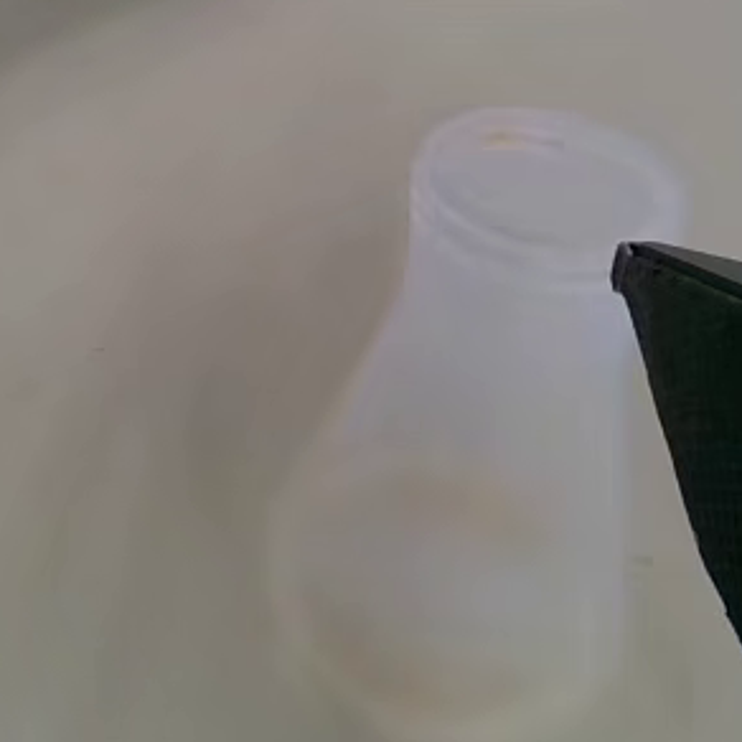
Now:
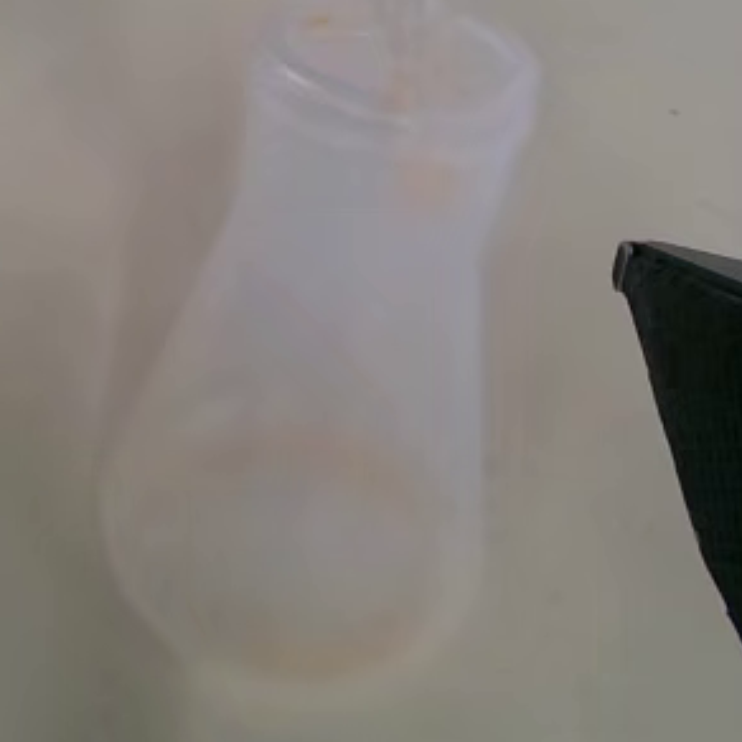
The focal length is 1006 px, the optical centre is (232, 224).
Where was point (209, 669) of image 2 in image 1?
[330, 696]
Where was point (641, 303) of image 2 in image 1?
on the gripper
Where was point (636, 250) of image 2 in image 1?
on the gripper
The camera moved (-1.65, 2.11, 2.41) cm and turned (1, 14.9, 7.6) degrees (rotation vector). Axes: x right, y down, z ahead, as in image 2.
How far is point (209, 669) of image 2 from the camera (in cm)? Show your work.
In image 1: (330, 696)
Lens distortion: small
Without the rotation = (330, 696) rotated by (-1, -14.9, -7.6) degrees = (131, 718)
Parallax in x = 131 - 209 = -78 px
Pixels from centre = 131 - 232 = -101 px
Depth = (focal length * move right - pixels from centre * move ahead) / parallax = (1006 * (-1.65) - (-101) * 2.41) / (-78) = (-1659.9 - (-243.41)) / (-78) = -1416.49 / (-78) = 18.2 cm
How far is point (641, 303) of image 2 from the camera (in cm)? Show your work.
In image 1: it moves with the camera, so can't triangulate
Depth ~ 9.9 cm
